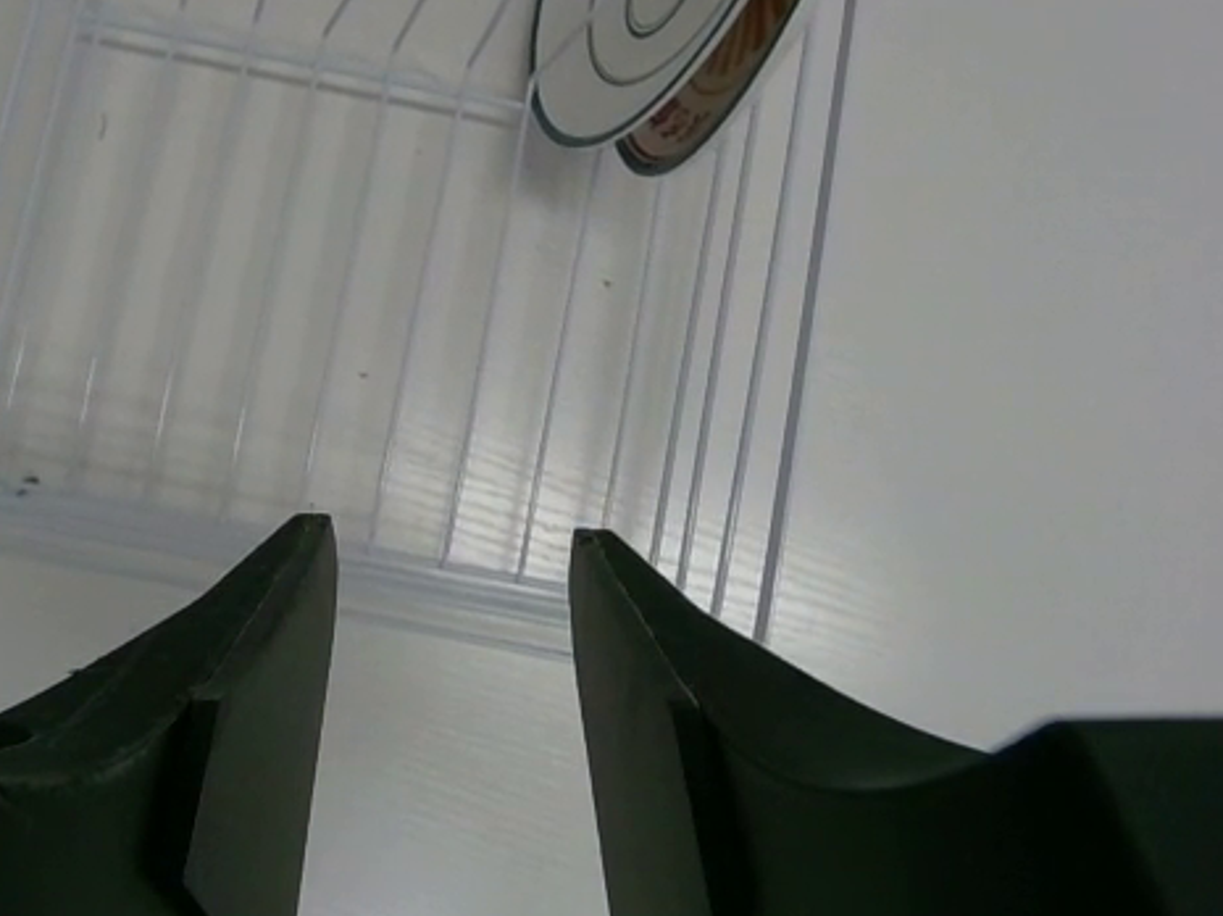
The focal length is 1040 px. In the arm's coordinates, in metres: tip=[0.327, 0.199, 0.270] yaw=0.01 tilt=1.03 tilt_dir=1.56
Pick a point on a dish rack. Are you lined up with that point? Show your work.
Dish rack: pixel (224, 248)
Spot straight below the gripper: (424, 568)
Offset right in the picture ≈ -0.085 m
Offset up in the picture ≈ 0.133 m
Picture right, in the arm's axes = (cos(yaw), sin(yaw)) = (cos(0.01), sin(0.01)) = (1.000, 0.010)
Picture up, in the arm's axes = (-sin(yaw), cos(yaw)) = (-0.010, 1.000)
Move = offset right * picture right + offset up * picture up = -0.085 * (1.000, 0.010) + 0.133 * (-0.010, 1.000) = (-0.086, 0.132) m
Goal = tip + move = (0.327, 0.199) + (-0.086, 0.132) = (0.241, 0.331) m
Distance to move = sqrt((-0.086)^2 + 0.132^2) = 0.158 m
Lined up (within 0.02 m)? 0.158 >= 0.02, so no
